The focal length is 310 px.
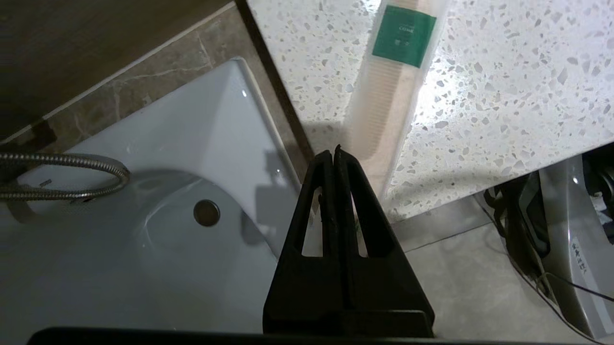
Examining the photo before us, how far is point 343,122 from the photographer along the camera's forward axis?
0.189 m

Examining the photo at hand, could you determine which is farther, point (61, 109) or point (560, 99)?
point (61, 109)

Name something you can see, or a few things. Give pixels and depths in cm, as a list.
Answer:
- comb packet [388,81]: 17.9 cm
- counter [504,96]: 17.2 cm

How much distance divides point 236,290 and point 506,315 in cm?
91.6

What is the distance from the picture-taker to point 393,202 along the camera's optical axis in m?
0.190

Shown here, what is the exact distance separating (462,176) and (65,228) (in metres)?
0.739

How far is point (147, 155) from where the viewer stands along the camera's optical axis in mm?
463

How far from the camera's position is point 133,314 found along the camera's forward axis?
0.905 metres

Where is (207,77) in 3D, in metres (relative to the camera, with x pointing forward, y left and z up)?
(0.429, 0.141, 0.138)

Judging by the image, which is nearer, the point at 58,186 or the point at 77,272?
the point at 58,186

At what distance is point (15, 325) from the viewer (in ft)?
1.990

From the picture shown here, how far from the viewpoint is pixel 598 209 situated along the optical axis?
2.428 ft

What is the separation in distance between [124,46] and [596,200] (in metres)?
1.028

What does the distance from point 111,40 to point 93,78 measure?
0.309ft

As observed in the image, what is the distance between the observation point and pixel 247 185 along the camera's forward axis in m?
0.450

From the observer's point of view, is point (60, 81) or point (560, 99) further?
point (60, 81)

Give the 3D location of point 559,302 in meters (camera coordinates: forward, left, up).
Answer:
(0.821, -0.666, -0.335)

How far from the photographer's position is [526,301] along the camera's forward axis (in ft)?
3.408
